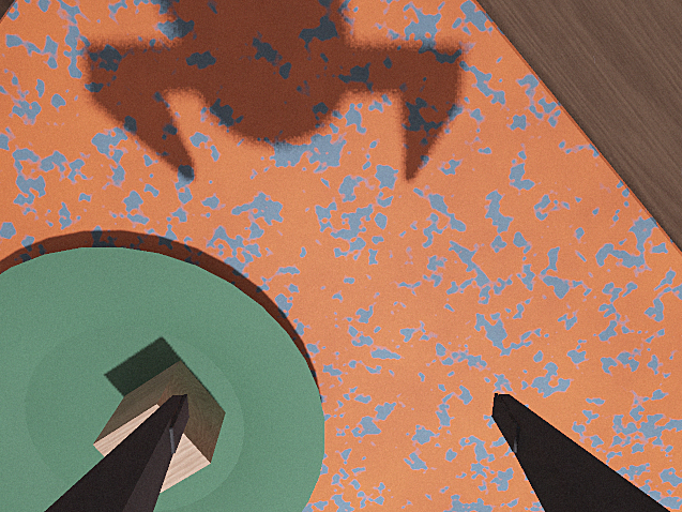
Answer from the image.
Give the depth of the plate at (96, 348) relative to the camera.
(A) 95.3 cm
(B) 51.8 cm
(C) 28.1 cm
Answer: C
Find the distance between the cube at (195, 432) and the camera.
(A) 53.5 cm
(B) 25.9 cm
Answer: B
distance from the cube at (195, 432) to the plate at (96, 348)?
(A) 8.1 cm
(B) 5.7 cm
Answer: A
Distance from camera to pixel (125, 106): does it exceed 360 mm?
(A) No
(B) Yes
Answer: A
